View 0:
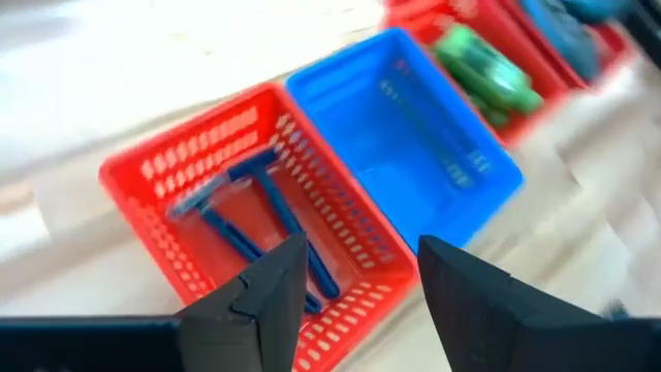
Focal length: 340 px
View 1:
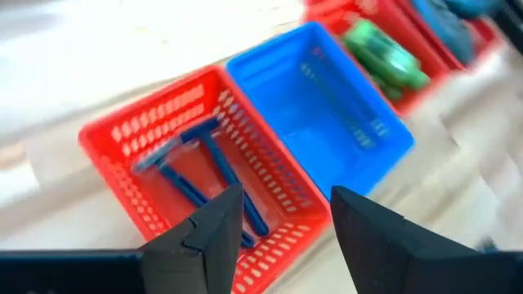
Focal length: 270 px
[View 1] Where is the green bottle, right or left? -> Right.
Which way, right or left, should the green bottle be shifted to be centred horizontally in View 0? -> Left.
